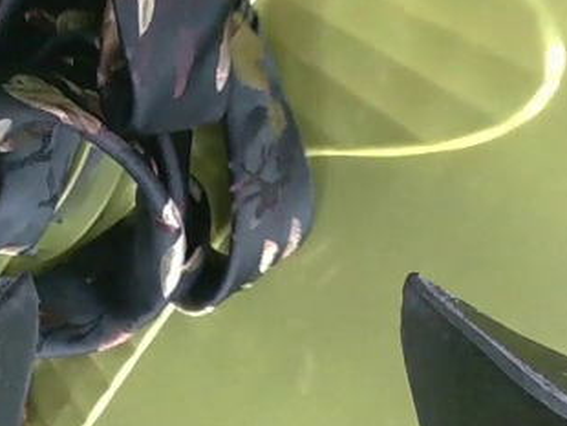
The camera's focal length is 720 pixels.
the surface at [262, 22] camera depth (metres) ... 0.24
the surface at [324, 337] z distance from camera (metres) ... 0.21
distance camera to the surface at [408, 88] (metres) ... 0.20
